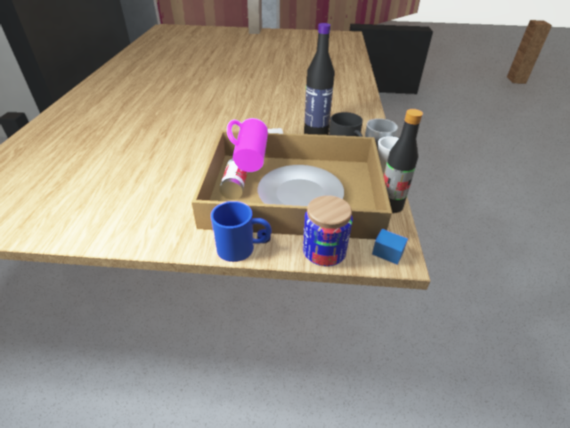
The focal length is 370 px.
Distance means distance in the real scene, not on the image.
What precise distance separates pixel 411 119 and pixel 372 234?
24.1 centimetres

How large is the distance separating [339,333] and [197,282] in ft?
1.948

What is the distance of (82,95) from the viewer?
1.300 m

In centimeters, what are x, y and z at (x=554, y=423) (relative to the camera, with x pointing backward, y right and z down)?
(-111.2, 80.8, 62.6)

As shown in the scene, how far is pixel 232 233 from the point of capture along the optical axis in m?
0.674

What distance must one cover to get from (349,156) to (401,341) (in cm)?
72.1

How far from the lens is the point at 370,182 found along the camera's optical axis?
928 millimetres

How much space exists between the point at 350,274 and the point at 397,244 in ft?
0.353

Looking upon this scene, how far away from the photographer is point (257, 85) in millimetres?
1397

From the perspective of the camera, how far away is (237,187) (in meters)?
0.844

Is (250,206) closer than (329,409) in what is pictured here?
Yes

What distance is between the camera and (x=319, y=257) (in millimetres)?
700

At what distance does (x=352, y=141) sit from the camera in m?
0.960

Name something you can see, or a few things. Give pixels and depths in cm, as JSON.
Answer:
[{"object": "bottle", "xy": [232, 181], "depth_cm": 83.5}, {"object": "plate", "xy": [297, 185], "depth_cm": 90.7}, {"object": "mug", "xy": [237, 237], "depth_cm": 68.4}]

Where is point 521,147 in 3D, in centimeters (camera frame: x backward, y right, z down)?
(-233.8, 149.1, -41.8)

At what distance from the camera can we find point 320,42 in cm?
94.1

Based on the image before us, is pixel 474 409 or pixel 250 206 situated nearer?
pixel 250 206
